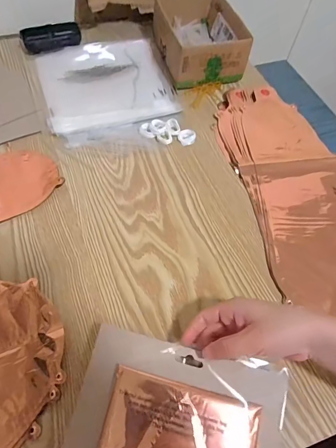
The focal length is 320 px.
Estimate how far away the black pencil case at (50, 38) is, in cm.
61.3
